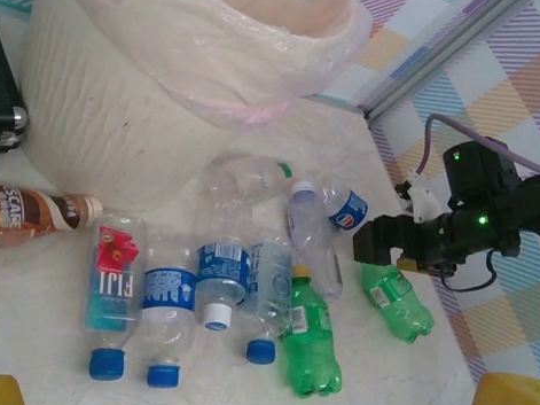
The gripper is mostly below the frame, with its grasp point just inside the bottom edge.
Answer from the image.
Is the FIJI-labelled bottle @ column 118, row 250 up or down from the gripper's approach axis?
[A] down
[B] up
A
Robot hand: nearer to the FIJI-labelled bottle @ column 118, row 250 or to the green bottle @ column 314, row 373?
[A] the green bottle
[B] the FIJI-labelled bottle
B
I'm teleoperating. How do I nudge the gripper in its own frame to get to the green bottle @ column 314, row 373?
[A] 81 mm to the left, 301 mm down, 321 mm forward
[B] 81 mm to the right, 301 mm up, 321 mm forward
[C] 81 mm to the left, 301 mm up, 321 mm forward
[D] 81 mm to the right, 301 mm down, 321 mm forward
D
